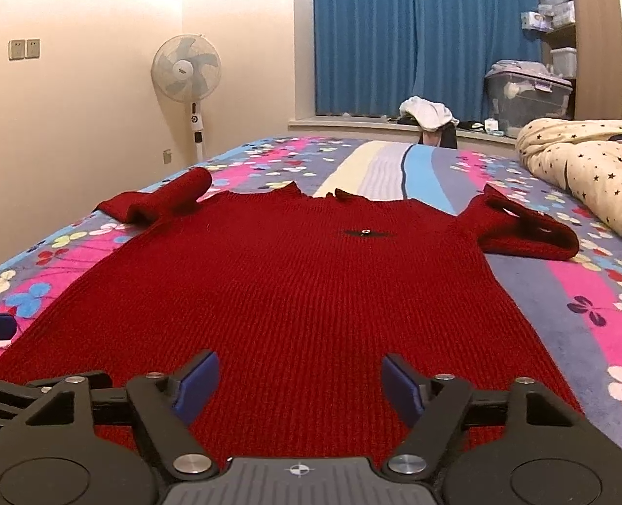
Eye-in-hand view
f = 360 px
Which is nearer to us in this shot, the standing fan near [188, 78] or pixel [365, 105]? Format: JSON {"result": "standing fan near [188, 78]"}
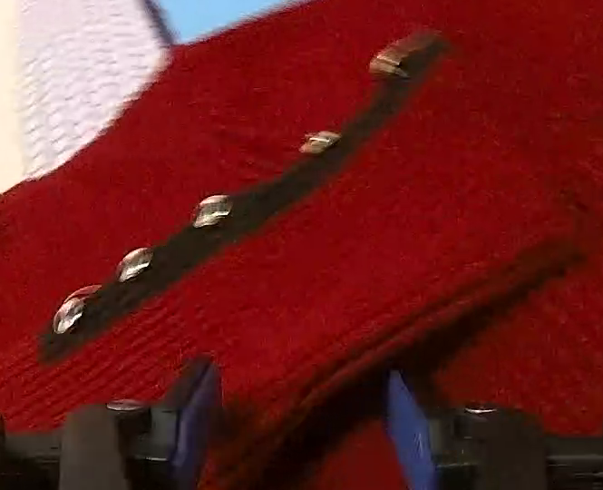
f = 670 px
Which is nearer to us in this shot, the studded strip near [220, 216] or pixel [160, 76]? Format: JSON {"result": "studded strip near [220, 216]"}
